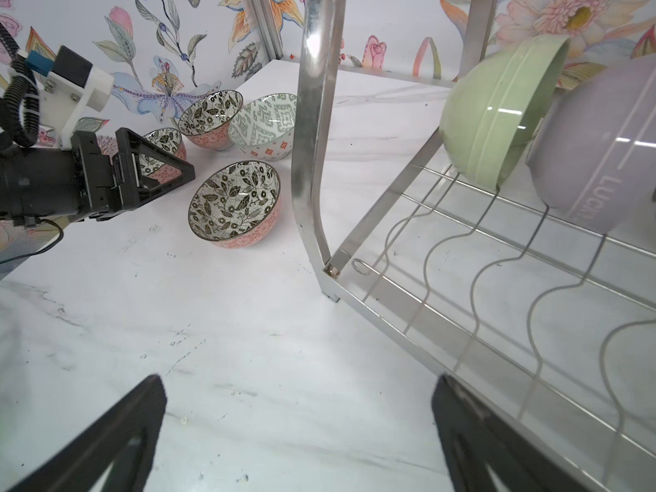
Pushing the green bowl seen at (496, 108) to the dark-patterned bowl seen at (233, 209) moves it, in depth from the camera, farther
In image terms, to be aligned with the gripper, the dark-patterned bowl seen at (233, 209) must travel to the right.
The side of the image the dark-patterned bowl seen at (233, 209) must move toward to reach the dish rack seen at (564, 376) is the right.
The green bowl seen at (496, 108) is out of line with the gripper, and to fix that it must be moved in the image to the left.
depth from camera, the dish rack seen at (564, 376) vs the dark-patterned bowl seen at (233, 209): closer
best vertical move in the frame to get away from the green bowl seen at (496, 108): down
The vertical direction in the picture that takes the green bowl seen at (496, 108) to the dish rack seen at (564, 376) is down.
